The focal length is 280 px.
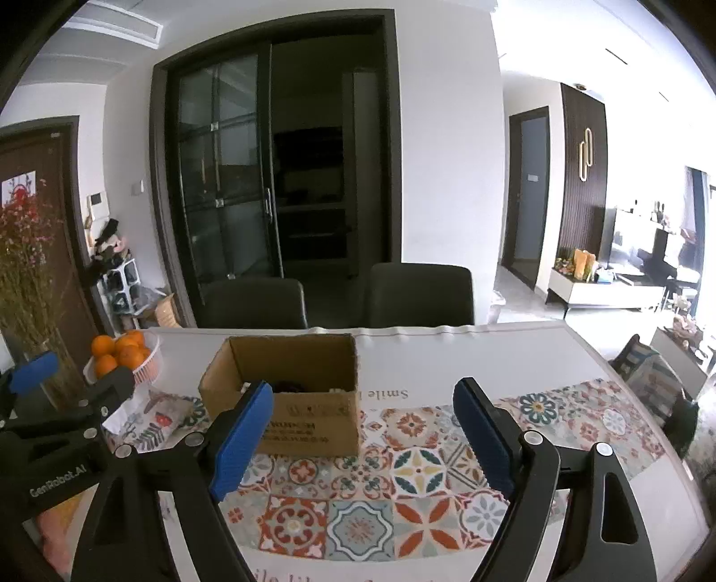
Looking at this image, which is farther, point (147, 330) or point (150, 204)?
point (150, 204)

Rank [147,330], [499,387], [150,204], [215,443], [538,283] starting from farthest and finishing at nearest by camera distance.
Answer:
1. [538,283]
2. [150,204]
3. [147,330]
4. [499,387]
5. [215,443]

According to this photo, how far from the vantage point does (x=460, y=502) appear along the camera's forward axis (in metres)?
0.314

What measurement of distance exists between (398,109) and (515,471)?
1.532 m

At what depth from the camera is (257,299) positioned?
809 mm

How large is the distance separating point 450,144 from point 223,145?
52.06 inches

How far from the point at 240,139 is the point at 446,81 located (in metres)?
1.217

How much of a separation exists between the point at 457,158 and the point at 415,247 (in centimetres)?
56.5

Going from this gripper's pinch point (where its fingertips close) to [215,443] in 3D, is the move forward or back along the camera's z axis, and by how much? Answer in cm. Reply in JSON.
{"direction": "back", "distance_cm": 6.1}

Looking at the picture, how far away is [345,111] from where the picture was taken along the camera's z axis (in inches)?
53.16

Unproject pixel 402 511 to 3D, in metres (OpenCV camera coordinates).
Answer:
(0.058, 0.289, 0.313)

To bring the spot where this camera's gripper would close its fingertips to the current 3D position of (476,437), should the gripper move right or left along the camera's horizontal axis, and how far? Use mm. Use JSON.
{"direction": "right", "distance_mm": 43}

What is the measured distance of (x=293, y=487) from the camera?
1.150 feet

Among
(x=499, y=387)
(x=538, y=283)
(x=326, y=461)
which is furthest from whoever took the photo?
(x=538, y=283)

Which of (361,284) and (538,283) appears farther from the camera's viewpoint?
(538,283)

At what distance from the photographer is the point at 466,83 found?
1.045 meters

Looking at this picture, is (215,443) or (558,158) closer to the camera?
(215,443)

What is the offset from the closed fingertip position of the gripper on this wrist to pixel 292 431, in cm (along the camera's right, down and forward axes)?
(-10.3, 14.4, 23.8)

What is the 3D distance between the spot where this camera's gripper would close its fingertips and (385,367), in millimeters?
502

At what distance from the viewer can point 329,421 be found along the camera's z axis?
0.358 m

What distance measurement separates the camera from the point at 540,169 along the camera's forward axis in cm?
264.9

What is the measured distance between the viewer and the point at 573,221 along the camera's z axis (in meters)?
2.058

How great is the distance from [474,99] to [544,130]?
81.02 inches

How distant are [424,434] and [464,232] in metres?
1.297

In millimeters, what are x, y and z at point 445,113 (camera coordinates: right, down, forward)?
(439, -1032, 1144)

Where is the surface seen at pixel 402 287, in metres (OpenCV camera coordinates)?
(0.134, -0.071, 0.917)

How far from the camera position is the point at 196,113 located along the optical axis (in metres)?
1.182
